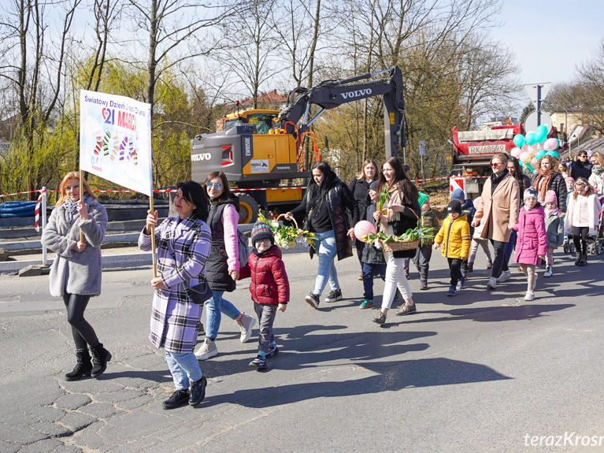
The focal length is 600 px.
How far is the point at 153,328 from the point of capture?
4480mm

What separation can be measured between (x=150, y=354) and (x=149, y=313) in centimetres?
170

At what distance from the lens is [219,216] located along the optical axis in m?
5.64

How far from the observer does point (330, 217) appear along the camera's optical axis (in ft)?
24.9

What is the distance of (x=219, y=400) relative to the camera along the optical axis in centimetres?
476

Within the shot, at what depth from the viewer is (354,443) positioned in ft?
12.9

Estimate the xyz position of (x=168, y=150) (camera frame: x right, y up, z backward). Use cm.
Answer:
(-534, 305, -2386)

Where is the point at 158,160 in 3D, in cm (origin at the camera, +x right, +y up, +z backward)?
(-560, 259, -2337)

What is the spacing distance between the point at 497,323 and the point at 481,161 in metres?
18.5

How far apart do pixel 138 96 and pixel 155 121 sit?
1582 millimetres

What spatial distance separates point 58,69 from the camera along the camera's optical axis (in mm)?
19819

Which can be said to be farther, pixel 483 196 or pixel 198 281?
pixel 483 196

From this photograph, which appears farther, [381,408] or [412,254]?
[412,254]

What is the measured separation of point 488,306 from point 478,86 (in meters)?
29.3

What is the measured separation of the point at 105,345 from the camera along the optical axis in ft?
20.5

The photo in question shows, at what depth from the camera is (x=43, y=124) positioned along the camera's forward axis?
18975 millimetres

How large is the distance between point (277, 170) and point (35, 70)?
9.13 meters

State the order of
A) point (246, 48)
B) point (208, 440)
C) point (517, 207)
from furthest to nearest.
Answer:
point (246, 48), point (517, 207), point (208, 440)

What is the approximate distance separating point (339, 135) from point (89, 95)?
2388 cm

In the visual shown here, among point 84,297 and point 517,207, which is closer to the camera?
point 84,297

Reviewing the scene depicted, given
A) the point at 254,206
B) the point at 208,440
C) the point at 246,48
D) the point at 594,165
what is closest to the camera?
the point at 208,440

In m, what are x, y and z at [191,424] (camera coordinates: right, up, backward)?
(-0.79, -1.42, -4.31)

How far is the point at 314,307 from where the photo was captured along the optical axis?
23.7 ft
